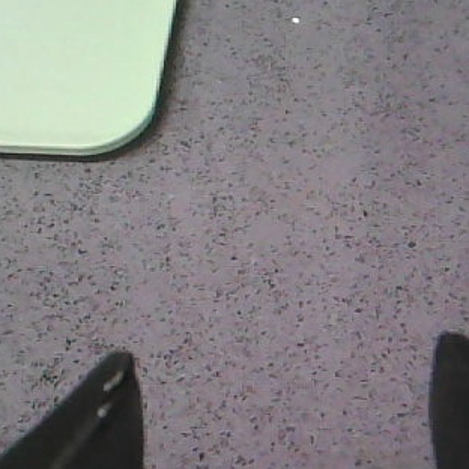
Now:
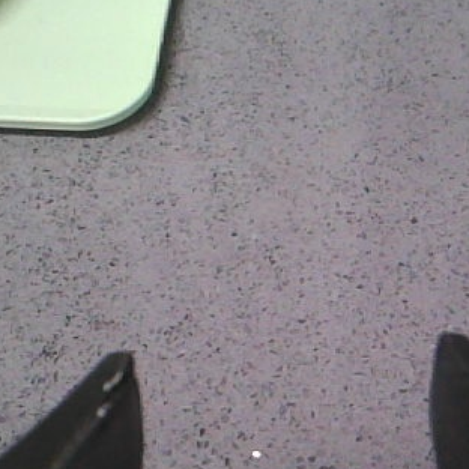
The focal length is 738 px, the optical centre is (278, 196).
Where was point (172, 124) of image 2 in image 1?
[172, 148]
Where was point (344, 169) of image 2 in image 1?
[343, 193]
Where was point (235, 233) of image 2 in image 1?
[234, 257]
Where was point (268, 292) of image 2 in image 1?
[267, 316]
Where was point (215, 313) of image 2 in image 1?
[215, 337]
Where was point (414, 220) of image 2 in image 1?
[412, 244]
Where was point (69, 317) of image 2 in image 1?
[70, 342]
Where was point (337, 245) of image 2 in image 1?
[335, 269]
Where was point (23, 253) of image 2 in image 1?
[24, 277]
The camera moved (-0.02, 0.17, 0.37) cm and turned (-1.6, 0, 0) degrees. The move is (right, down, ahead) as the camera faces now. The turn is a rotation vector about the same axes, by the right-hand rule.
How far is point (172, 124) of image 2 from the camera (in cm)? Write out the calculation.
Same point in image 1: (172, 148)
Lens distortion: small
Corrected for the turn = (172, 148) rotated by (1.6, 0, 0) degrees = (172, 127)
Shift in y = 127 - 124 = 3 px, too small to triangulate
Depth by eye ~ 37.1 cm
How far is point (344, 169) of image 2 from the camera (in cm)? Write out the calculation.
Same point in image 1: (343, 193)
Lens distortion: small
Corrected for the turn = (343, 193) rotated by (1.6, 0, 0) degrees = (343, 172)
Shift in y = 172 - 169 = 3 px, too small to triangulate
Depth by eye ~ 35.4 cm
